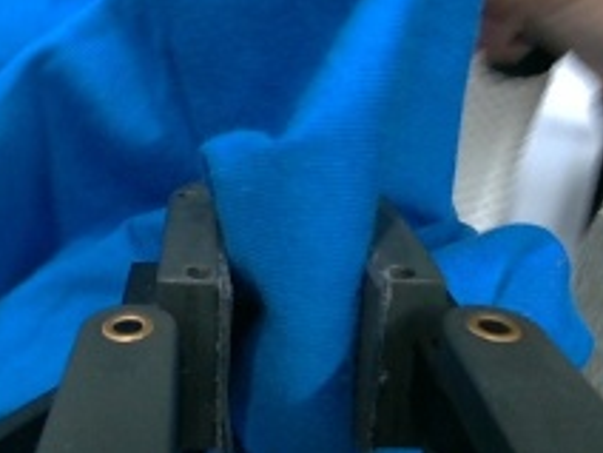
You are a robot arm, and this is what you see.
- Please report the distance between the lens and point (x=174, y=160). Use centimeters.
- 11.3 centimeters
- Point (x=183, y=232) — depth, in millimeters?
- 88 millimeters
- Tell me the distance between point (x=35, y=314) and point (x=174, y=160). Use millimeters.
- 37 millimeters
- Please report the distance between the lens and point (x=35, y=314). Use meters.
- 0.099 meters
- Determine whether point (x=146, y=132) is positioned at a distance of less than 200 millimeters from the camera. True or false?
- True
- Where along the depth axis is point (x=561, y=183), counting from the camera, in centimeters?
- 26.3 centimeters
